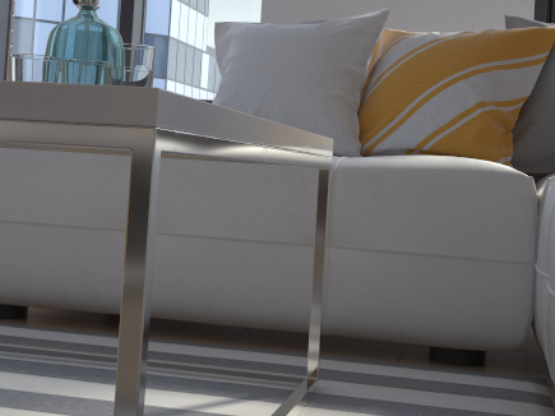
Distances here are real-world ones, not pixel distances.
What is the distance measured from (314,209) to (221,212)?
0.20 meters

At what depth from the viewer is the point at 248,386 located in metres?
1.97

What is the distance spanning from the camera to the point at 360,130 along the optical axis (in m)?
3.03

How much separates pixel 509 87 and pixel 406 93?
0.86ft

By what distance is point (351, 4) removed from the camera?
4.20 meters

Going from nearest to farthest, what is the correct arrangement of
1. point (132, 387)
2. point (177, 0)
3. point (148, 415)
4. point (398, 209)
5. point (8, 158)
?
point (132, 387) → point (148, 415) → point (398, 209) → point (8, 158) → point (177, 0)

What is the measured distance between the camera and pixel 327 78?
119 inches

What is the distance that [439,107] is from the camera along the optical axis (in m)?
2.90

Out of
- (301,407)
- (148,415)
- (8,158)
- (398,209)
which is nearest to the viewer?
(148,415)

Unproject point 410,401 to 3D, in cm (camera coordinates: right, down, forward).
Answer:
(22, 32, 195)

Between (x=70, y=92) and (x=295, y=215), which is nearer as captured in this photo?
(x=70, y=92)

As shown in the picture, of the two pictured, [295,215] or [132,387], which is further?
[295,215]

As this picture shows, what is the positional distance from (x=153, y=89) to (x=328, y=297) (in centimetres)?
150

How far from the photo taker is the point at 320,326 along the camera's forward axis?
1.99 meters

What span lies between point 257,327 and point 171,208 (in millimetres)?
314

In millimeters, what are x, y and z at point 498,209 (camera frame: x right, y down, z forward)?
(442, 2, 2317)

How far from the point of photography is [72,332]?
2.43 m

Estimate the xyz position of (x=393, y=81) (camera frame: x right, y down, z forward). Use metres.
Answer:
(0.31, -0.34, 3.01)

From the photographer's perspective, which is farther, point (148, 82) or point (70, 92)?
point (148, 82)

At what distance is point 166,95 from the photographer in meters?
0.95

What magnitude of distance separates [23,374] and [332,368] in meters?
0.61

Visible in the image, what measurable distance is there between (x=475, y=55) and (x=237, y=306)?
1.01 meters

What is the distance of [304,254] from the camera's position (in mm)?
2388
